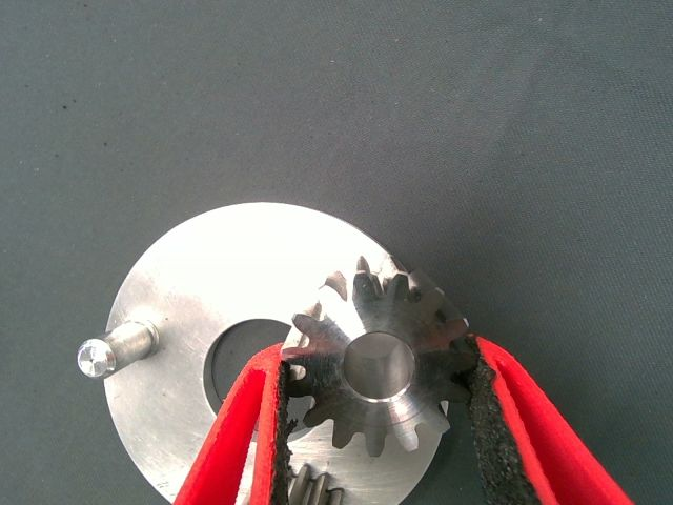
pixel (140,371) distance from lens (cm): 16.0
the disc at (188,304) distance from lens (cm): 15.5
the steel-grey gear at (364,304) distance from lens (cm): 8.5
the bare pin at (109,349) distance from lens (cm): 13.6
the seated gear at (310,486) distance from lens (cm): 15.1
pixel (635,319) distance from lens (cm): 14.1
